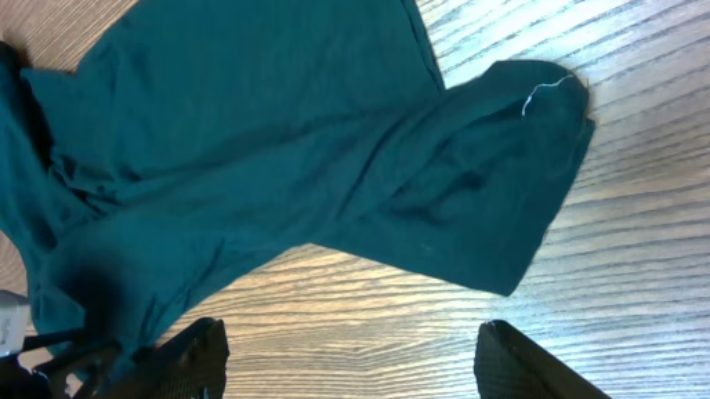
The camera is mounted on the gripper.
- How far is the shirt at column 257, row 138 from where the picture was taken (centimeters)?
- 32.6 cm
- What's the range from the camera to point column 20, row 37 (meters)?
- 0.433 m
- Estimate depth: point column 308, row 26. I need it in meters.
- 0.285 m
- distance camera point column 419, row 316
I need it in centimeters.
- 30.3 cm
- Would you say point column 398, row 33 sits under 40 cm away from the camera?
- yes
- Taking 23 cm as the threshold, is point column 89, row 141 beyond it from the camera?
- yes
